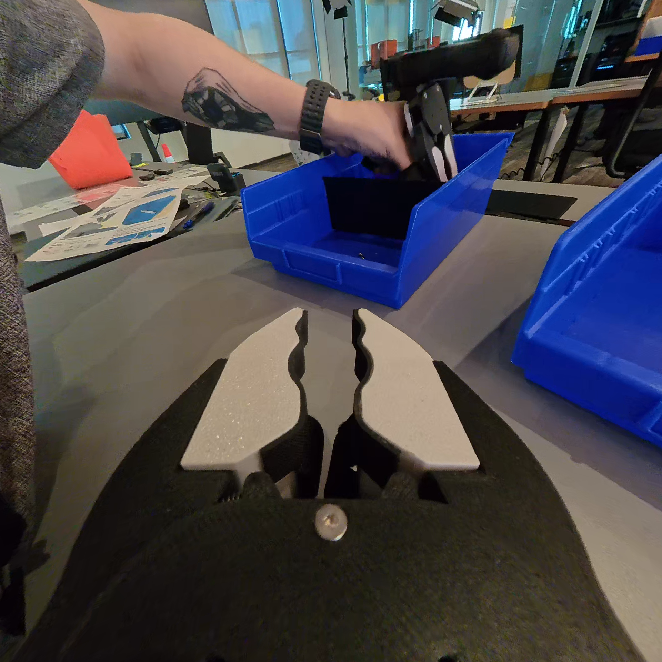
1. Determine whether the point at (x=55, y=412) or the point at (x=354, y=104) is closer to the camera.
the point at (x=55, y=412)
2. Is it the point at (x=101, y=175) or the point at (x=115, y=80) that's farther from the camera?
the point at (x=101, y=175)
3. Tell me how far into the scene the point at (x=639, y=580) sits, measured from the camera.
11.9 cm
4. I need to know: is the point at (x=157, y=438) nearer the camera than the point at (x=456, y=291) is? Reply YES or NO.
YES
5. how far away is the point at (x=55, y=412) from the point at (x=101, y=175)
167.3 cm
